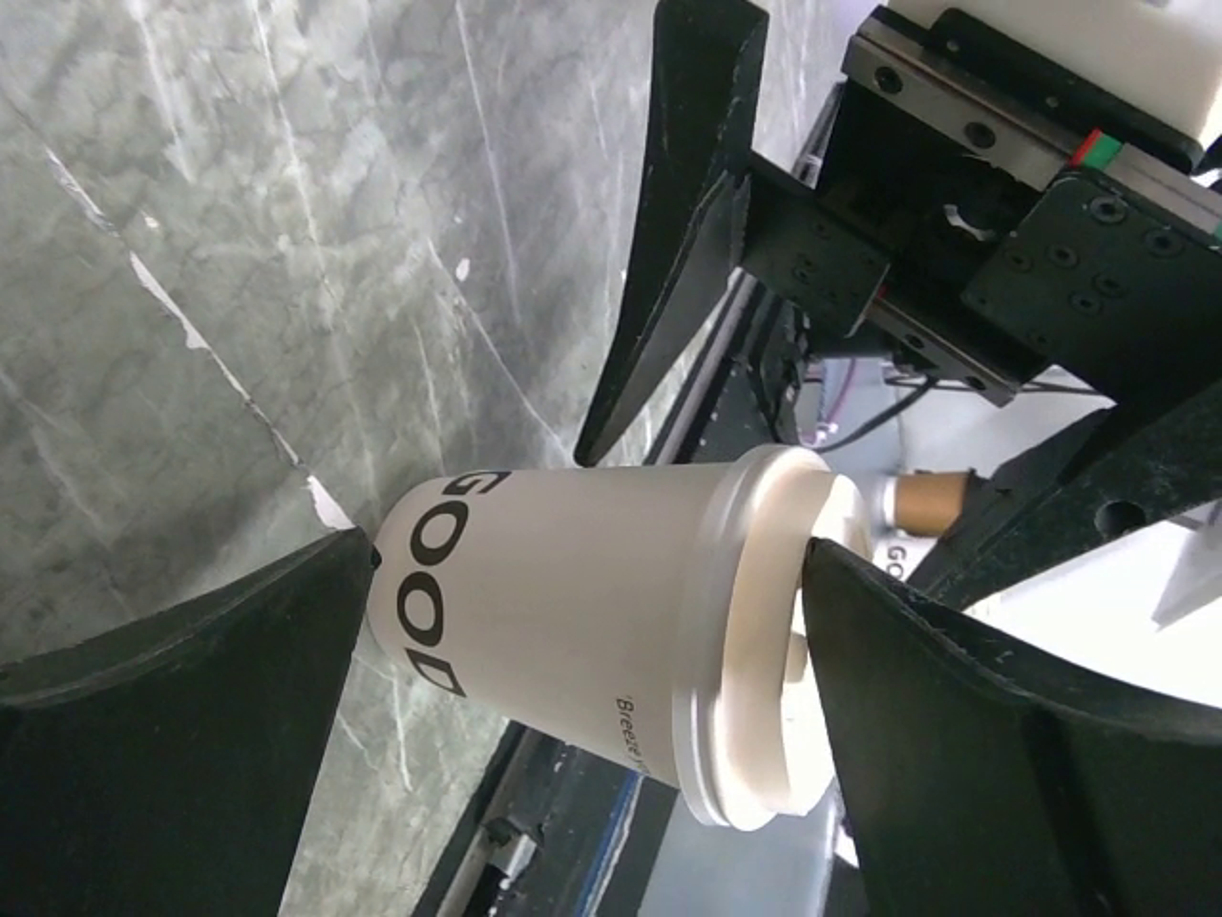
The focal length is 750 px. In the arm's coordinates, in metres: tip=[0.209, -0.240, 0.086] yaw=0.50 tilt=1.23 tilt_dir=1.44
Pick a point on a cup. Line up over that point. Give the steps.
Cup: at (573, 612)
Where the gripper would land: (313, 526)
Offset right in the image ≈ 0.009 m
Offset up in the image ≈ -0.014 m
Image right, in the arm's axes = (cos(yaw), sin(yaw)) = (cos(0.50), sin(0.50)) = (0.878, 0.479)
Image up, in the arm's axes = (-sin(yaw), cos(yaw)) = (-0.479, 0.878)
Move = offset right × image right + offset up × image up = 0.009 × (0.878, 0.479) + (-0.014) × (-0.479, 0.878) = (0.015, -0.008) m
New position = tip + move = (0.209, -0.240) + (0.015, -0.008) = (0.224, -0.248) m
Length of the move = √(0.015² + (-0.008)²) = 0.017 m
Lined up to begin with (within 0.02 m)? 0.017 < 0.02, so yes
